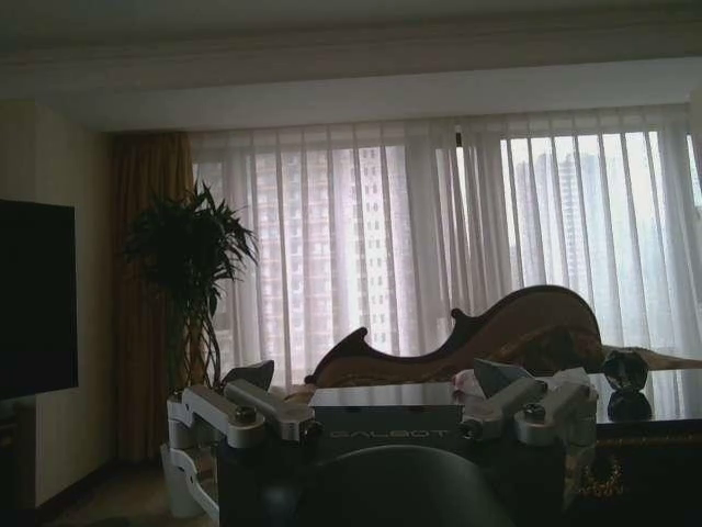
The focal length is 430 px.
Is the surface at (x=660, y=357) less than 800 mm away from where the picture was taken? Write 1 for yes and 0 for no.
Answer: 0
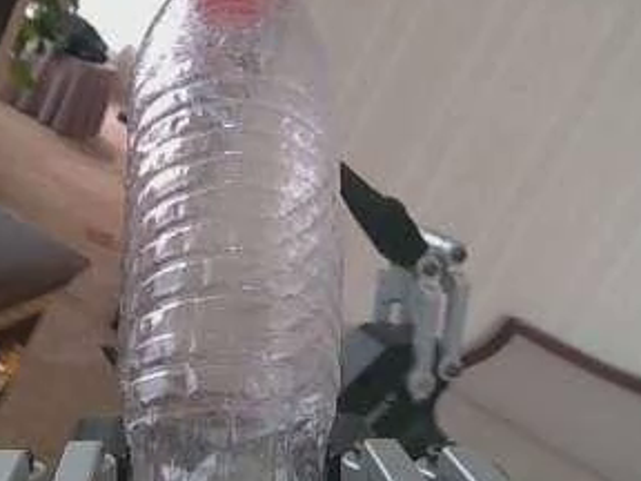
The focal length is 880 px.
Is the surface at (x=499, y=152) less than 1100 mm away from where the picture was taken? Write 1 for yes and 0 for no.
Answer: 0
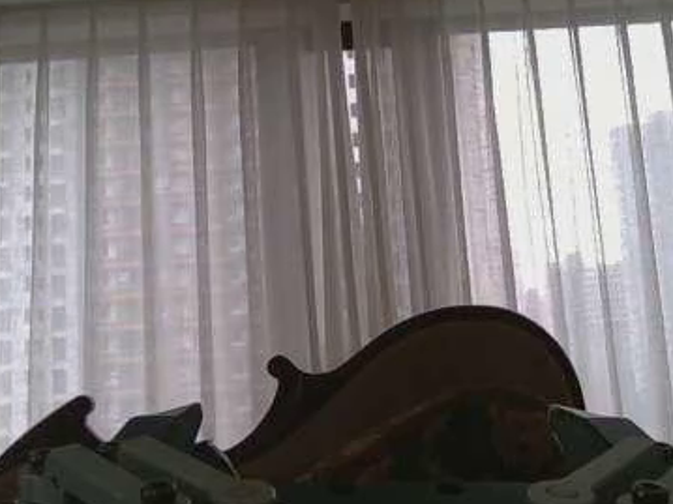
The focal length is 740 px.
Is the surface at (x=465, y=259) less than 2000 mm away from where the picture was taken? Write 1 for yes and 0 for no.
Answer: 0
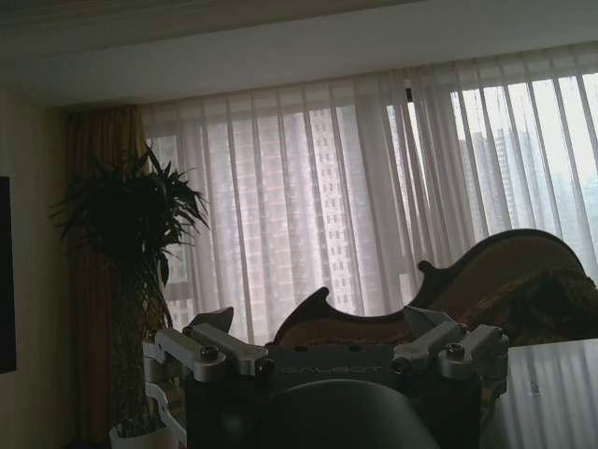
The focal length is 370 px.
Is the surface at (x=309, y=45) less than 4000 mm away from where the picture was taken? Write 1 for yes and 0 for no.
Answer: 1
